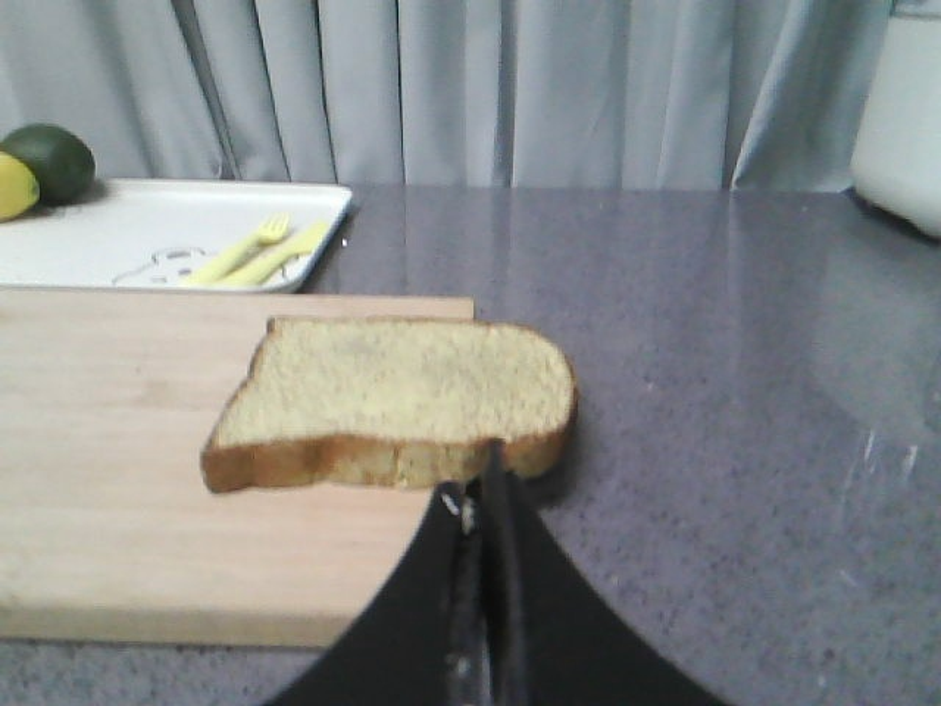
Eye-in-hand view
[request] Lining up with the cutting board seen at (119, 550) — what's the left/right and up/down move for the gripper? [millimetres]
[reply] left by 115, down by 77
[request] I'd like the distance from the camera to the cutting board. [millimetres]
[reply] 236
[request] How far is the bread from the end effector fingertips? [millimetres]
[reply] 179
